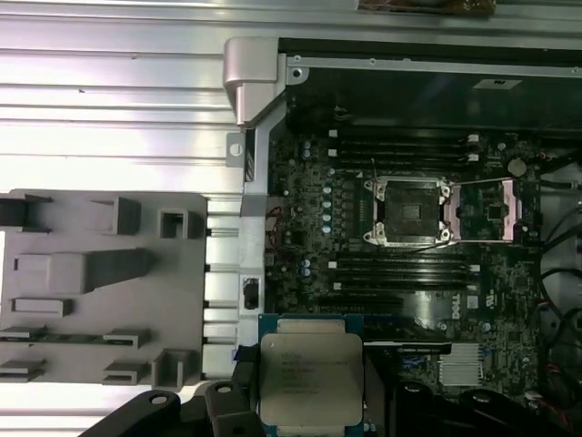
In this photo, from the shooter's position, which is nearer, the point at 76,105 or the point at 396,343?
the point at 396,343

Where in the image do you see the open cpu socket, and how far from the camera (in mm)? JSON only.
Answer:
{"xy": [409, 212], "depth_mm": 385}

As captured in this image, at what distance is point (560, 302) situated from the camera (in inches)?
15.77

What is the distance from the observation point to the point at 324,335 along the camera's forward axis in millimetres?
147

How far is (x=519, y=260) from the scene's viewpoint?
0.388 m

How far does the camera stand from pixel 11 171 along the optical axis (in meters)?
0.395

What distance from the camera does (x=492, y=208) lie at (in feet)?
1.278

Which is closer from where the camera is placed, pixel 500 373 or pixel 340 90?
pixel 340 90

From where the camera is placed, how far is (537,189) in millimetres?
391

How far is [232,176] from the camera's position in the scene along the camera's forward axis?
401 millimetres

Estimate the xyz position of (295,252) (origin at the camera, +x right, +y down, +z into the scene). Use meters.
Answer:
(0.004, 0.031, 0.382)

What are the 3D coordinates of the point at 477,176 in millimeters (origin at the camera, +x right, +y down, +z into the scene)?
(204, -51, 390)

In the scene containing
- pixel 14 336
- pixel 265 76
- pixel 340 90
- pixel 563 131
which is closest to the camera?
pixel 265 76

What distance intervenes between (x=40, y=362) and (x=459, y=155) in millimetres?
501

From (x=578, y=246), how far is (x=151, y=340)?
0.489 metres

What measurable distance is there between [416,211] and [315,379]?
28.1cm

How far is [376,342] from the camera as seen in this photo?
312 millimetres

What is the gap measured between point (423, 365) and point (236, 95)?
326 millimetres
